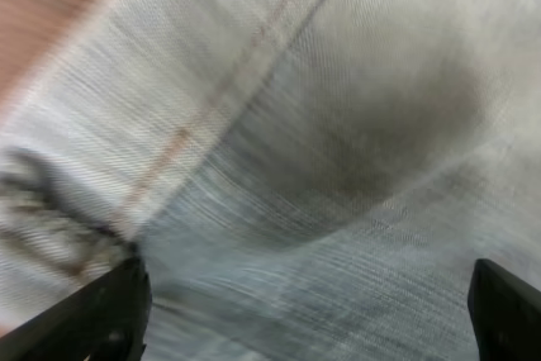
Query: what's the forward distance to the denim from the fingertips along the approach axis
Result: 3.5 centimetres.
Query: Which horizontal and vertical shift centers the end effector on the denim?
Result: 1.7 centimetres right and 3.2 centimetres up.
